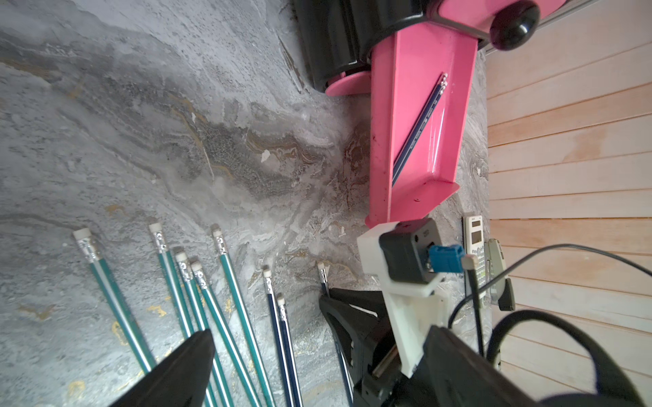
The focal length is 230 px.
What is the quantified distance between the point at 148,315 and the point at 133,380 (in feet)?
0.124

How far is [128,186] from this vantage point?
0.487 ft

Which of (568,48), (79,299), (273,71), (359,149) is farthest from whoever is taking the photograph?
(568,48)

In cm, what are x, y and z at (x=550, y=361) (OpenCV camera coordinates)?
(53.7, 33.4, 52.8)

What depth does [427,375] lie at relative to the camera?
0.499 ft

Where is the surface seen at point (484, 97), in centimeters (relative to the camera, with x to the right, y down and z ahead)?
(42.4, -26.5, 58.6)

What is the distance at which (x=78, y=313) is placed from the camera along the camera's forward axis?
0.435 ft

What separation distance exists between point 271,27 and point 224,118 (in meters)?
0.101

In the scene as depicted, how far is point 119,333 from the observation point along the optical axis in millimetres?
144

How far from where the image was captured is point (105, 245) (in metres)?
0.141

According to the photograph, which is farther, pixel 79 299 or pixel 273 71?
pixel 273 71

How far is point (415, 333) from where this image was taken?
142mm

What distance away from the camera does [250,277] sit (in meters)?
0.196

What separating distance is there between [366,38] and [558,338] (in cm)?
73.6

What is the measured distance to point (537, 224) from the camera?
1.812 feet

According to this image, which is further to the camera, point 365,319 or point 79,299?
point 365,319

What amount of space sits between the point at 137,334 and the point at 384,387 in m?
0.162
